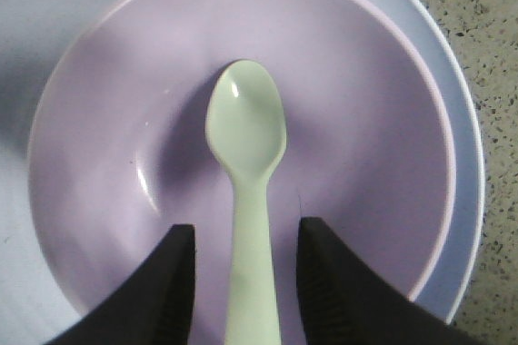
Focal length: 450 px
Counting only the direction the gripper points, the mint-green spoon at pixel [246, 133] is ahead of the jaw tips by 7.0 cm.
